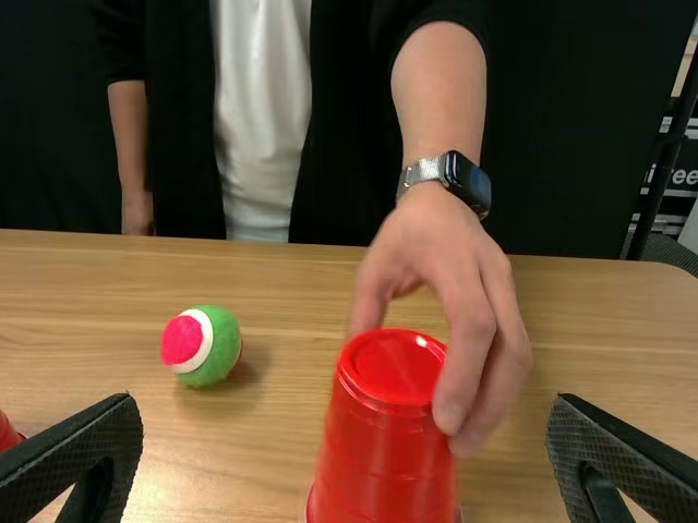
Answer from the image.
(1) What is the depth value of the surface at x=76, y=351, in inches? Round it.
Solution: 16
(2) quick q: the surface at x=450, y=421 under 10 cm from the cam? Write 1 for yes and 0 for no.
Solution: 0
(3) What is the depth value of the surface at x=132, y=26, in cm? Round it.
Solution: 64
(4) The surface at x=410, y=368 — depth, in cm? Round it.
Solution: 20
